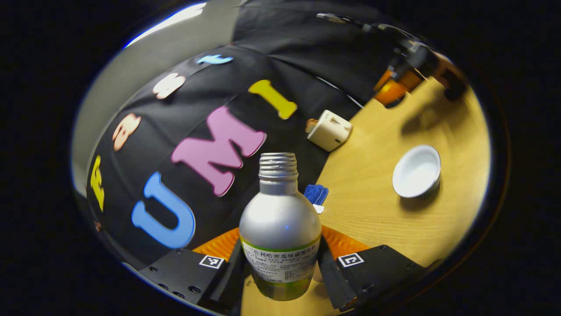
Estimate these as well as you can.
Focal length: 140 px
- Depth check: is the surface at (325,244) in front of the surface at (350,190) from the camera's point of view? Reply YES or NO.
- YES
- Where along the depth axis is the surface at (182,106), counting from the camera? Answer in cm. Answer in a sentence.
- From the viewpoint of this photo, the surface at (182,106) is 48.7 cm away.
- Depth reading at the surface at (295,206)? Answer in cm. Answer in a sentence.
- The distance between the lens and the surface at (295,206) is 8.0 cm.
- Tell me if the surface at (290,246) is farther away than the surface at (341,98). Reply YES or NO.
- NO
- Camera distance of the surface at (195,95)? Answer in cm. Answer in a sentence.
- From the viewpoint of this photo, the surface at (195,95) is 52.4 cm away.
